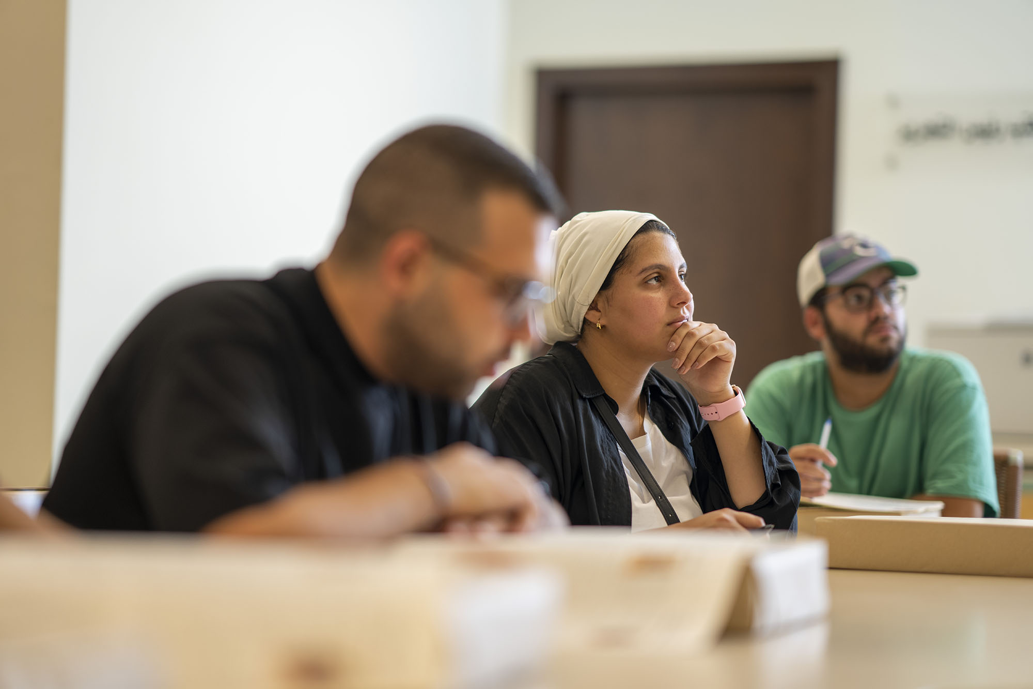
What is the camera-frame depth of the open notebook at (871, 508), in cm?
550.7
